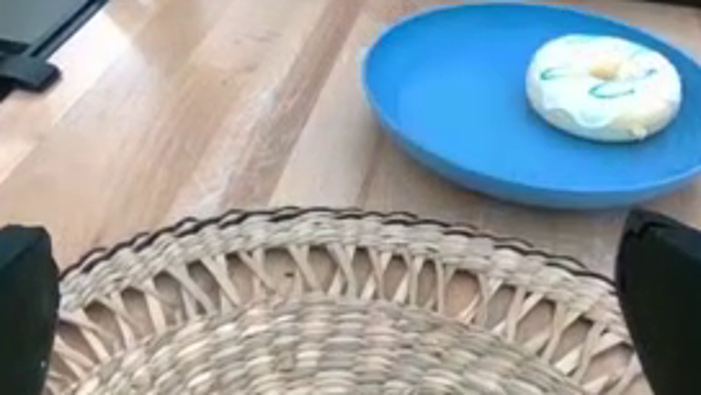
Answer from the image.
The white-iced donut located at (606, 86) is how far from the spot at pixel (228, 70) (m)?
Approximately 0.223 m
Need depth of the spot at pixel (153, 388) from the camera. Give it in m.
Approximately 0.322 m
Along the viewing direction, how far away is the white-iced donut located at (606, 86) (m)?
Approximately 0.452 m
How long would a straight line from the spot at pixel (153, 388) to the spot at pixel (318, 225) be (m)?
Approximately 0.115 m
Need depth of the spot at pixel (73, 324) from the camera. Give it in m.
Approximately 0.344 m
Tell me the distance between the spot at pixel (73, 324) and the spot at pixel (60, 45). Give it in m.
Approximately 0.257 m
